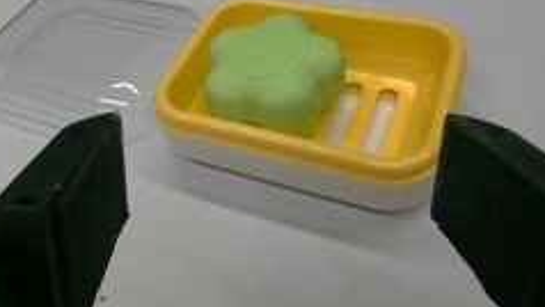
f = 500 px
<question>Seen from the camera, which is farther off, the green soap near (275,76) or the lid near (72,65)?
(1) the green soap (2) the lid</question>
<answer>2</answer>
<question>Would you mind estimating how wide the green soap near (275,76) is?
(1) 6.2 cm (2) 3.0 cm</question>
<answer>1</answer>
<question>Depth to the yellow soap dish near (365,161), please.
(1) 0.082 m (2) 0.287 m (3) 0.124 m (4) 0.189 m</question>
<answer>4</answer>
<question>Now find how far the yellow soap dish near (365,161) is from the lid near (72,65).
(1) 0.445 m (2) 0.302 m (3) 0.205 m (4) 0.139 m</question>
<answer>3</answer>
